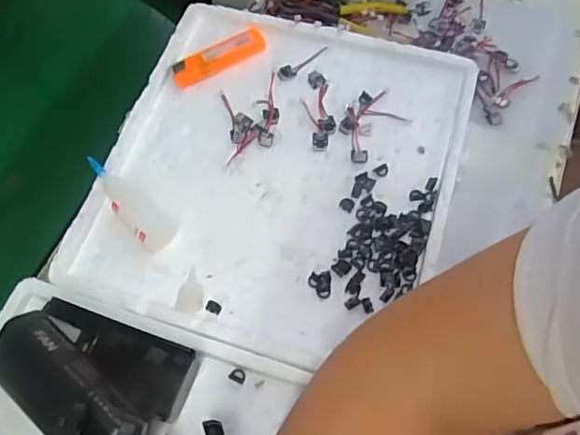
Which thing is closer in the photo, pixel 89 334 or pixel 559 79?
pixel 89 334

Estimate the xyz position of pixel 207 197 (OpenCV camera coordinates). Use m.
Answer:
(-0.062, -0.015, 0.413)

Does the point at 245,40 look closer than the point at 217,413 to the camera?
No

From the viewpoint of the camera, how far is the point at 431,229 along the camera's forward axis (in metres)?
0.393

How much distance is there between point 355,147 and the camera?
428 millimetres

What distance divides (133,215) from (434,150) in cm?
23.0

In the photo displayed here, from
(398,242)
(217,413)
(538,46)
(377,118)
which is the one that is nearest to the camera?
(217,413)

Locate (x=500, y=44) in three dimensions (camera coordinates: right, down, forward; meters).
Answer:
(0.185, -0.152, 0.490)

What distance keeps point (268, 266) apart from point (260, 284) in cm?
1.5

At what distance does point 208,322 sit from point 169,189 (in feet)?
0.350

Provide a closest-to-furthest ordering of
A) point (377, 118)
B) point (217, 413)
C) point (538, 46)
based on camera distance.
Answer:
point (217, 413) < point (377, 118) < point (538, 46)

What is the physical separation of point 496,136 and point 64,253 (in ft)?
1.131

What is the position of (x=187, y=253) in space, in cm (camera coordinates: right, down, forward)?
(-7.3, 2.5, 39.6)

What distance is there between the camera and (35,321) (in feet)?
1.115

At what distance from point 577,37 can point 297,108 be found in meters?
0.267

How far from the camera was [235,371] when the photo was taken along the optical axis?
1.173 ft

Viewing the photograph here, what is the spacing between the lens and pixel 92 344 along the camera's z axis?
365 mm

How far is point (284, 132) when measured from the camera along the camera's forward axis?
0.437 metres

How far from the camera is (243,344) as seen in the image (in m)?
0.360

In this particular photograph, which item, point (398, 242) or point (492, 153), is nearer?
point (398, 242)

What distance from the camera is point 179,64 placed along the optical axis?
456mm

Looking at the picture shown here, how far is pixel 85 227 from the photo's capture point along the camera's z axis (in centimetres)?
40.1

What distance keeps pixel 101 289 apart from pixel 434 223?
236 mm
